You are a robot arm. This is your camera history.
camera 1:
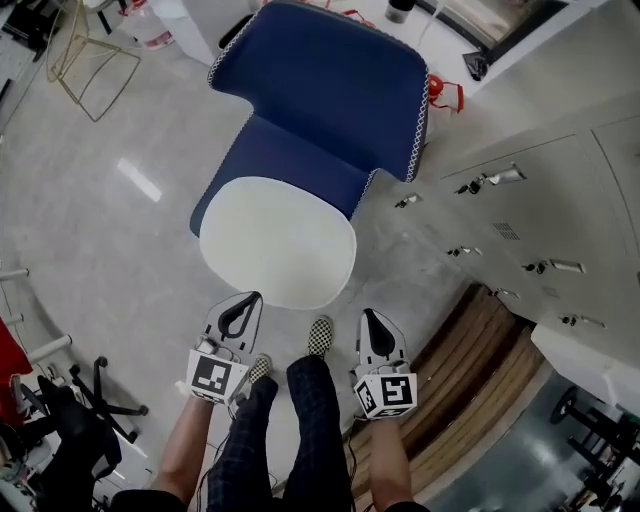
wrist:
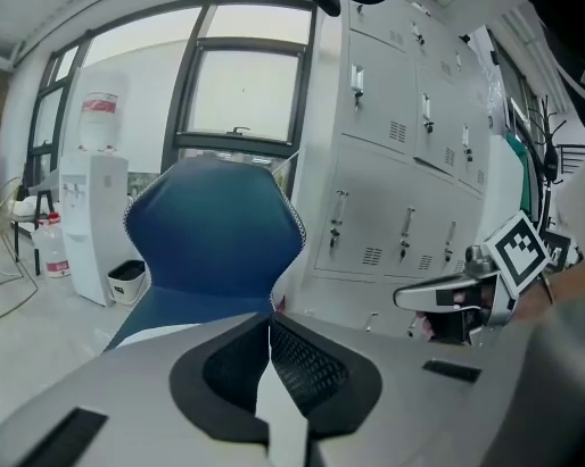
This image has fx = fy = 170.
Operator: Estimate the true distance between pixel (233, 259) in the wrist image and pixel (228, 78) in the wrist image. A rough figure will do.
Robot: 141 cm
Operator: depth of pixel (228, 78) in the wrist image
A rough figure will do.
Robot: 98 cm
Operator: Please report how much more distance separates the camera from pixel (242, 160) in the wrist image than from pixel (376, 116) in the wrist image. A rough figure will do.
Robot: 71 cm
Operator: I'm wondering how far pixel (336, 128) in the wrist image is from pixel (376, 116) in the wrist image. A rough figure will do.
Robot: 16 cm
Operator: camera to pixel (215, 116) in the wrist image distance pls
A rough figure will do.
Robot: 105 cm
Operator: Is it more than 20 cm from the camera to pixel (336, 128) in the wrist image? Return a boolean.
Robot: True
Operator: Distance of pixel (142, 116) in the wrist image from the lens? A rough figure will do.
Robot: 94 cm
